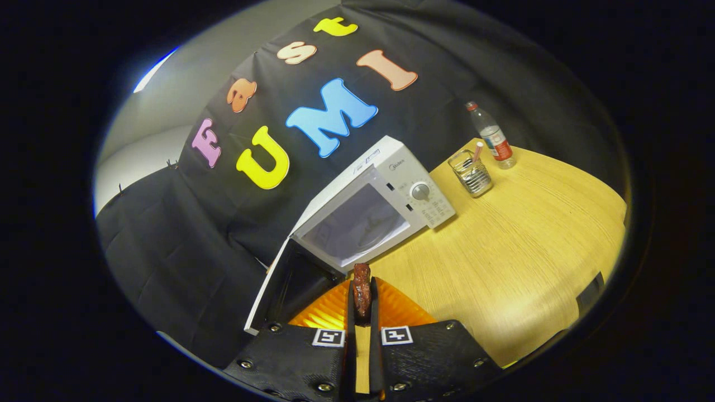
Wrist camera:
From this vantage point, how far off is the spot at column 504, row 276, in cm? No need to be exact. ~23 centimeters
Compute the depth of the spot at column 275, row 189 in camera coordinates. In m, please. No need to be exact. ~0.87 meters
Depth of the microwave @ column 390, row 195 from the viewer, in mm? ~417 millimeters
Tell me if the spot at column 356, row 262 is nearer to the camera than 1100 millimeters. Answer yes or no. yes
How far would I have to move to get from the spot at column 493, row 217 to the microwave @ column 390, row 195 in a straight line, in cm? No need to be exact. ~25 centimeters
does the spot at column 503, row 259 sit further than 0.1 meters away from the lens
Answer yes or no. yes
